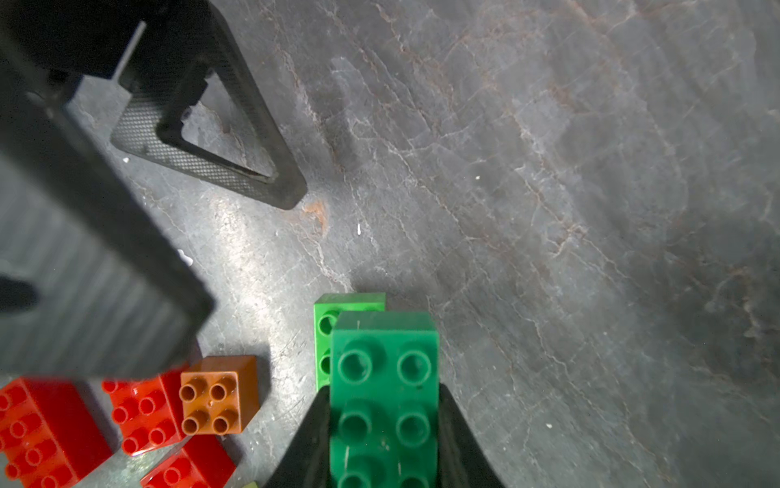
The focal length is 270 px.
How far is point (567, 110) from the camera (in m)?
0.150
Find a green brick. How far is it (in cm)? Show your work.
Pixel: (386, 344)
Opposite edges: (330, 399), (438, 400)
Apparent size = sqrt((438 - 330)^2 + (400 - 399)^2) = 108 px
True size: about 3.0 cm
Depth = focal length * true size / apparent size = 270 * 3.0 / 108 = 7.5 cm
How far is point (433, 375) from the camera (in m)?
0.078
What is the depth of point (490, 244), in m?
0.154
